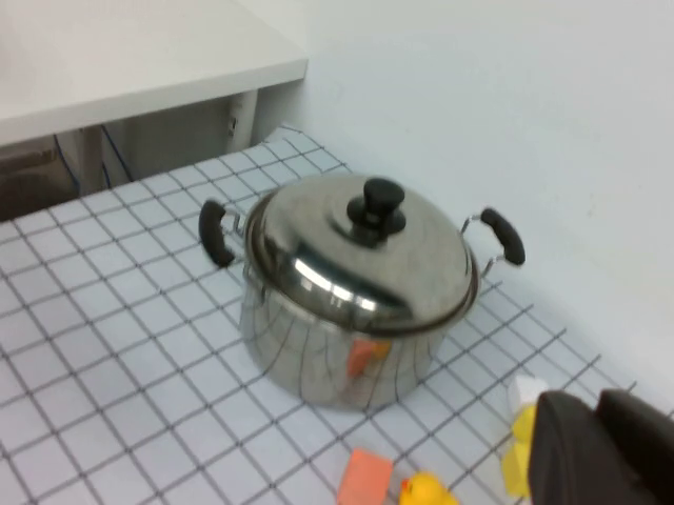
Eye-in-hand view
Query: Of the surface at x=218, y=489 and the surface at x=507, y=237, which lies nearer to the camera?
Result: the surface at x=218, y=489
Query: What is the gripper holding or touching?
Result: The gripper doesn't appear to be holding or touching anything.
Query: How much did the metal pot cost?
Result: The photo can't show what the pot cost, so I can't tell.
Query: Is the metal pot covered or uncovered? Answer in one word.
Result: Covered
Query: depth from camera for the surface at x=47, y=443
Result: 54.0 centimetres
